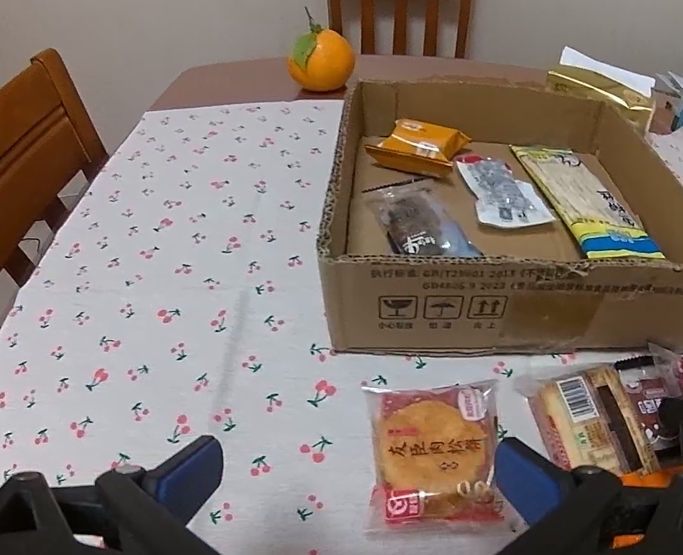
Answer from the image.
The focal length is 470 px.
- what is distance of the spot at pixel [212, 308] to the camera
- 30.5 centimeters
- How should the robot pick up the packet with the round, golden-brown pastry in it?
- Grip it gently by its edges so the pastry inside doesn't get crushed.
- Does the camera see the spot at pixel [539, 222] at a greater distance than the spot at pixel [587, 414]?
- yes
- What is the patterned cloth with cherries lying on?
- The brown table.
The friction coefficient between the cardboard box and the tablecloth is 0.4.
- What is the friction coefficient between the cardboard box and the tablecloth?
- It is 0.4.
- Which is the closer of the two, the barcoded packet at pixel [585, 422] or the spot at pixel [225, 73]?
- the barcoded packet at pixel [585, 422]
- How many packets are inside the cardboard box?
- There are four packets inside the cardboard box.
